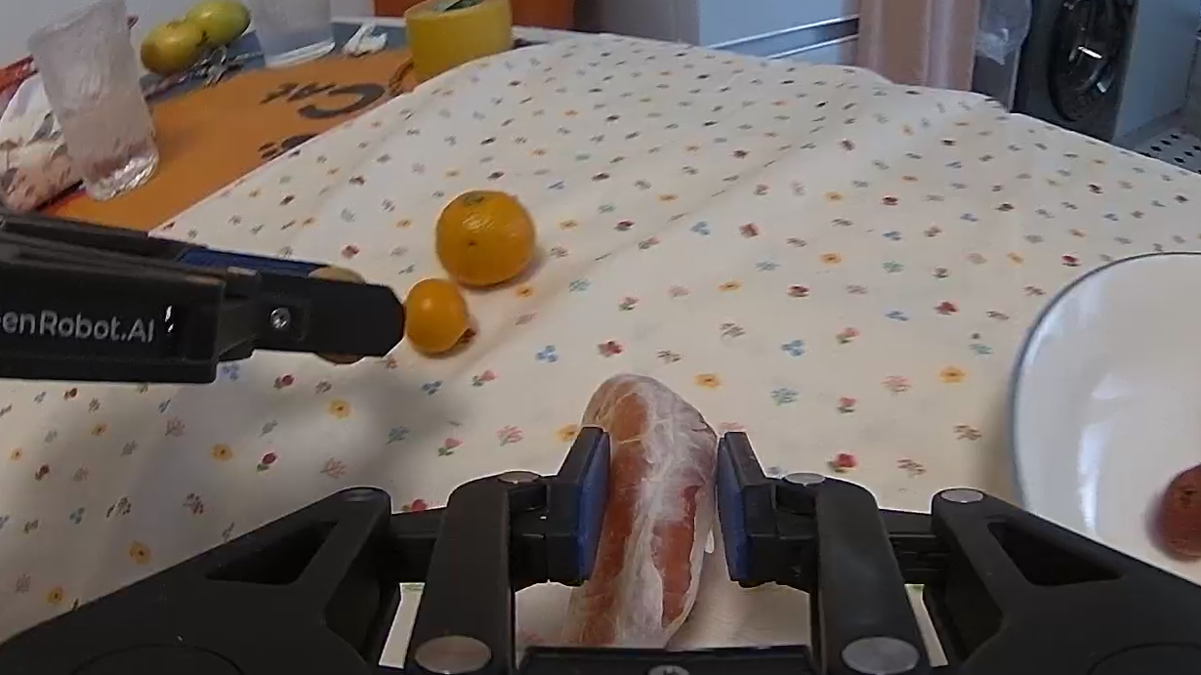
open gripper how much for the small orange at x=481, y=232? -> 0.039 metres
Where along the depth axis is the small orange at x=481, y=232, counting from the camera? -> 0.269 metres
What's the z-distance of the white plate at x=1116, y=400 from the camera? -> 0.195 metres
